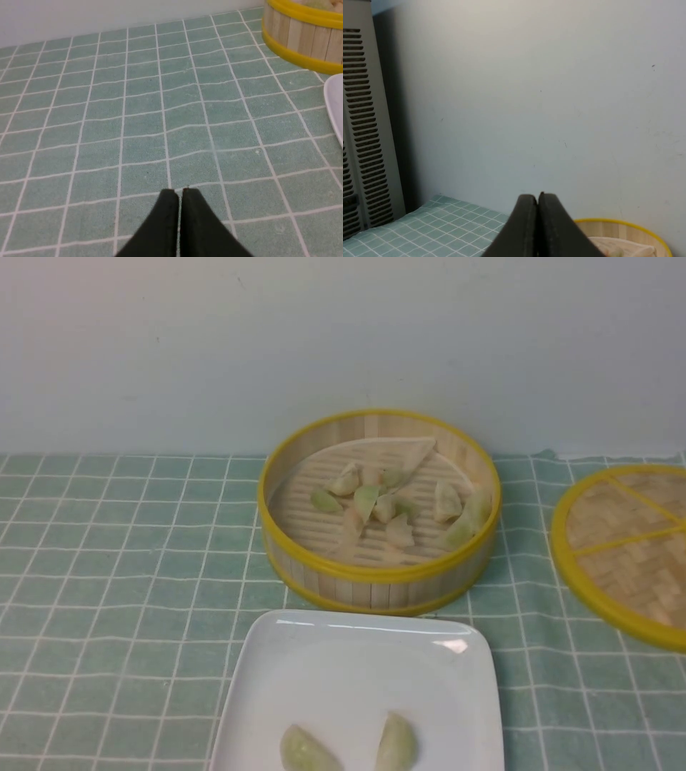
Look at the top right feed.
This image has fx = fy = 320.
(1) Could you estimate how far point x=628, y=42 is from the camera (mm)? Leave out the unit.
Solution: 615
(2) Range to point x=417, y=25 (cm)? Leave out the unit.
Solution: 106.2
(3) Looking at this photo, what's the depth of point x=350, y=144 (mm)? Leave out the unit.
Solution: 1076
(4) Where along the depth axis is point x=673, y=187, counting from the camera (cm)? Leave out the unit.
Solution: 60.6
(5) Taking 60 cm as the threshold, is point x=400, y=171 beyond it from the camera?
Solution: Yes.
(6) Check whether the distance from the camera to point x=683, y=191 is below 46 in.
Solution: Yes.
